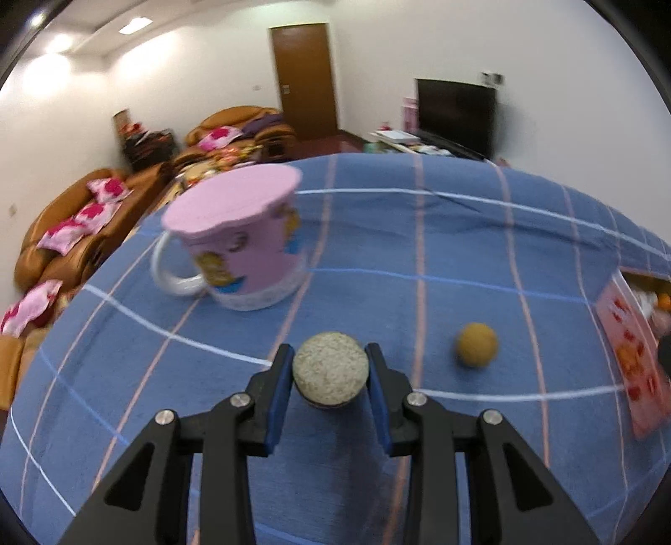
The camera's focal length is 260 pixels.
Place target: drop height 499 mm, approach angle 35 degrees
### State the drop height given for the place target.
499 mm

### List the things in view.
Gripper, round speckled object, mug, yellow-brown round item, patterned box, checked cloth, sofas, cushions, television, door

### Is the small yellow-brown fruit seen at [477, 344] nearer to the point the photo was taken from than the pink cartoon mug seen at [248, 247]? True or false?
True

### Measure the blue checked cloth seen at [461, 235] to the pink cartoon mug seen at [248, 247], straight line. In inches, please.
Approximately 7 inches

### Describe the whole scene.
A black gripper holds a small round, pale speckled object over a table covered with a blue checked cloth. A pink lidded mug with cartoon figures, a small yellow-brown round item and a pink patterned box sit on the table. Behind it are brown sofas with pink and white cushions, a brown door and a black television against pale walls.

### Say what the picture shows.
The picture shows a two-fingered gripper holding a round speckled object above a cloth-covered table in a living room.

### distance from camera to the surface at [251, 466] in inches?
Approximately 4 inches

